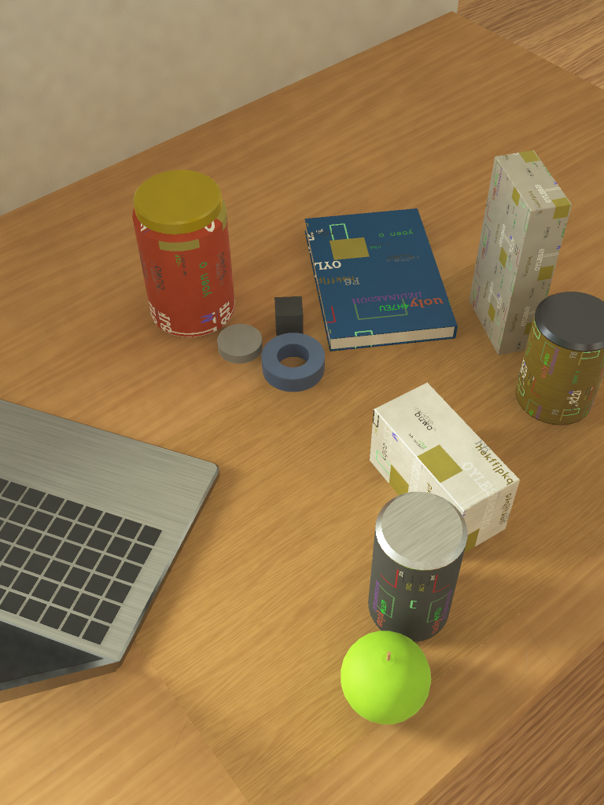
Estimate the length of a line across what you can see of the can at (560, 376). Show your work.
Actual size ≈ 12.6 cm
Edges: (548, 423), (582, 292)
Apparent size = sqrt((582 - 548)^2 + (423 - 292)^2) = 135 px
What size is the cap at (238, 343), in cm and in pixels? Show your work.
Actual size ≈ 4.5 cm
Edges: (217, 343), (261, 343)
Apparent size = 261 - 217 = 44 px
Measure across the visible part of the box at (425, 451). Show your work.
Actual size ≈ 14.9 cm
Edges: (381, 405), (501, 531)
Apparent size = sqrt((501 - 381)^2 + (531 - 405)^2) = 174 px
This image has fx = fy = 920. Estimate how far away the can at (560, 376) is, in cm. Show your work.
Distance = focal length * actual size / apparent size = 920 * 12.6 / 135 = 85.9 cm
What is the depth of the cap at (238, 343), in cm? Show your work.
Distance = focal length * actual size / apparent size = 920 * 4.5 / 44 = 94.1 cm
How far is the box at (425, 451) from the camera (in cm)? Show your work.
Distance = focal length * actual size / apparent size = 920 * 14.9 / 174 = 78.8 cm
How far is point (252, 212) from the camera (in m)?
1.079
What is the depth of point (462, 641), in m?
0.728
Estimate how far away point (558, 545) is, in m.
0.784
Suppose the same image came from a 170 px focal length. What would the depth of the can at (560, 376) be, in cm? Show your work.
Distance = focal length * actual size / apparent size = 170 * 12.6 / 135 = 15.9 cm
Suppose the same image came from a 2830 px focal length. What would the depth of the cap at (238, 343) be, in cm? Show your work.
Distance = focal length * actual size / apparent size = 2830 * 4.5 / 44 = 289.4 cm
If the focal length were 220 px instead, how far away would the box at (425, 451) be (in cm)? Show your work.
Distance = focal length * actual size / apparent size = 220 * 14.9 / 174 = 18.8 cm
